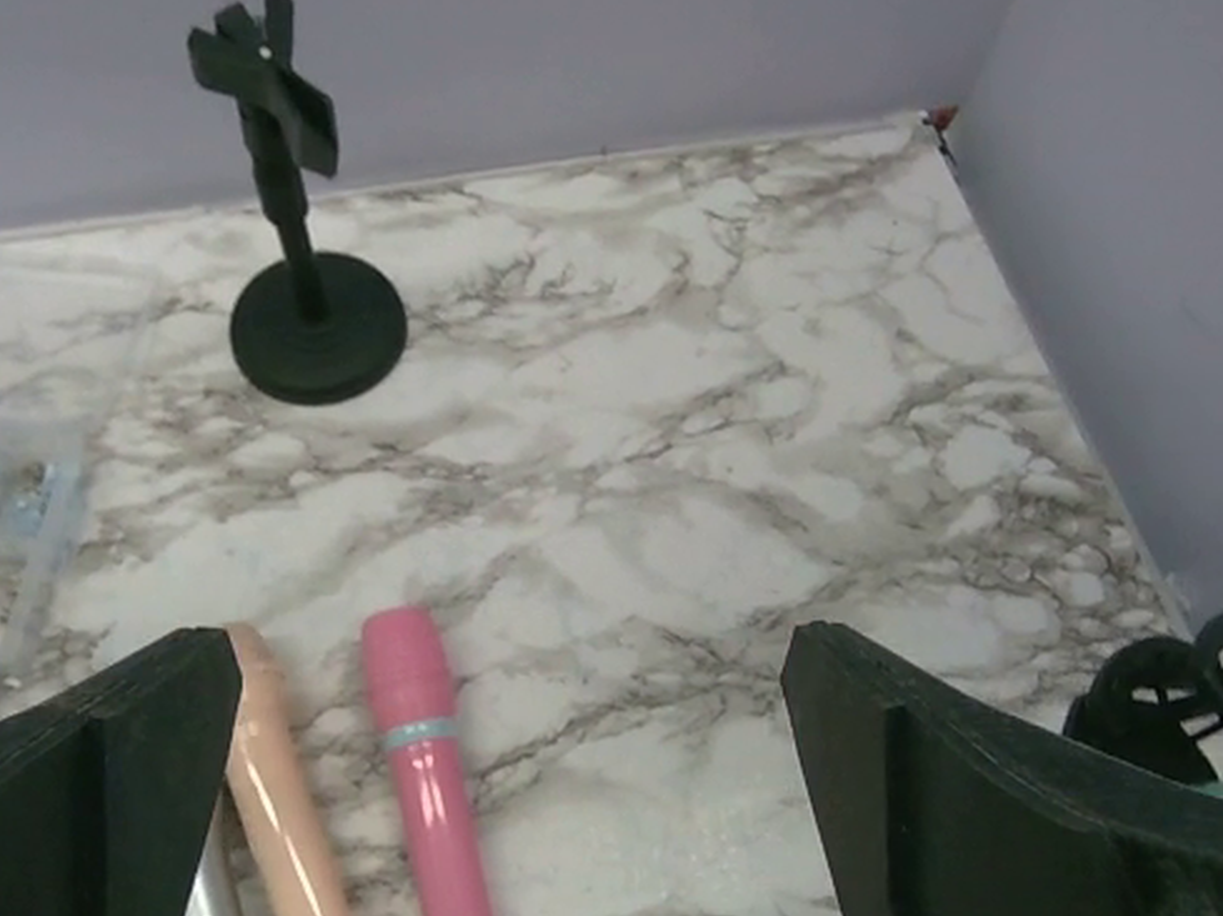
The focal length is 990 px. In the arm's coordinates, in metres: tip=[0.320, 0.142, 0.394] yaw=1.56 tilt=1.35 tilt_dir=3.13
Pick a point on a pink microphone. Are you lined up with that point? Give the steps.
Pink microphone: at (406, 666)
Spot straight below the gripper: (530, 913)
Error right in the picture ≈ -0.061 m
Error up in the picture ≈ 0.110 m
Picture right, in the arm's axes = (cos(yaw), sin(yaw)) = (cos(1.56), sin(1.56)) = (0.011, 1.000)
Picture up, in the arm's axes = (-sin(yaw), cos(yaw)) = (-1.000, 0.011)
Move = error right × picture right + error up × picture up = -0.061 × (0.011, 1.000) + 0.110 × (-1.000, 0.011) = (-0.111, -0.060) m
Goal = tip + move = (0.320, 0.142) + (-0.111, -0.060) = (0.209, 0.082) m
Distance to move = √((-0.111)² + (-0.060)²) = 0.126 m
Lined up (within 0.02 m)? 0.126 ≥ 0.02, so no
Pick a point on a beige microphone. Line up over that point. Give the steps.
Beige microphone: at (273, 802)
Spot straight below the gripper: (530, 913)
Error right in the picture ≈ -0.122 m
Error up in the picture ≈ 0.047 m
Picture right, in the arm's axes = (cos(yaw), sin(yaw)) = (cos(1.56), sin(1.56)) = (0.011, 1.000)
Picture up, in the arm's axes = (-sin(yaw), cos(yaw)) = (-1.000, 0.011)
Move = error right × picture right + error up × picture up = -0.122 × (0.011, 1.000) + 0.047 × (-1.000, 0.011) = (-0.048, -0.121) m
Goal = tip + move = (0.320, 0.142) + (-0.048, -0.121) = (0.272, 0.021) m
Distance to move = √((-0.048)² + (-0.121)²) = 0.130 m
Already lined up (within 0.02 m)? 0.130 ≥ 0.02, so no
